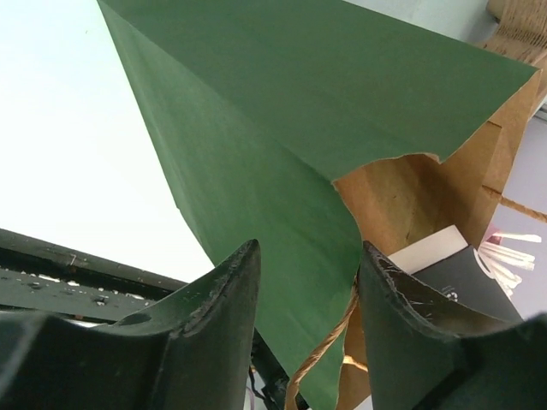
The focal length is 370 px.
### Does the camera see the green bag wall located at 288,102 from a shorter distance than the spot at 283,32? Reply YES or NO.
YES.

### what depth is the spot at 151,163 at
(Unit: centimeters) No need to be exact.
Somewhere near 37 cm.

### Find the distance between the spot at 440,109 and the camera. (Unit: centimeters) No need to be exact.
12 cm, roughly.

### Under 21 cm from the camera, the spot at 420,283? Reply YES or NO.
YES.

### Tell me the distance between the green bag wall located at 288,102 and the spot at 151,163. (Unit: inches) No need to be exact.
10 in

